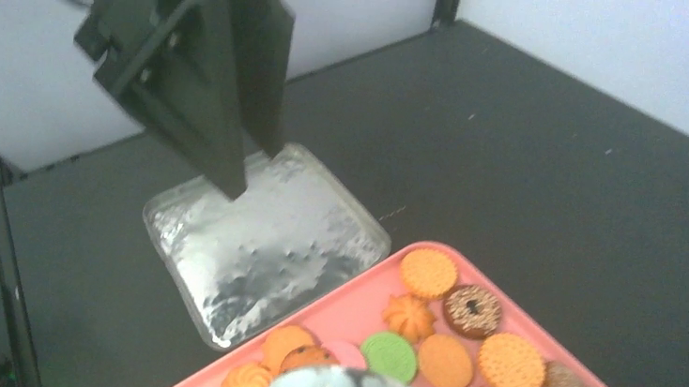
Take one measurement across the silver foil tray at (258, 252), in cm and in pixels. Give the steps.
Physical span ≈ 18.8 cm
Edge pixels: (175, 282), (343, 188)
Span in pixels = √((343 - 175)² + (282 - 188)²) = 193 px
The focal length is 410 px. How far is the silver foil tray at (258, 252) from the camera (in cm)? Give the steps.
Distance from the camera = focal length × physical span / span in pixels = 410 × 18.8 / 193 = 39.9 cm
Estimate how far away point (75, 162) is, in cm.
46.5
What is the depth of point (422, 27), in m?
0.720
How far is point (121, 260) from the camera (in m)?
0.376
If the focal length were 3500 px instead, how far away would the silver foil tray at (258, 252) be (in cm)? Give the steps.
Distance from the camera = focal length × physical span / span in pixels = 3500 × 18.8 / 193 = 340.9 cm
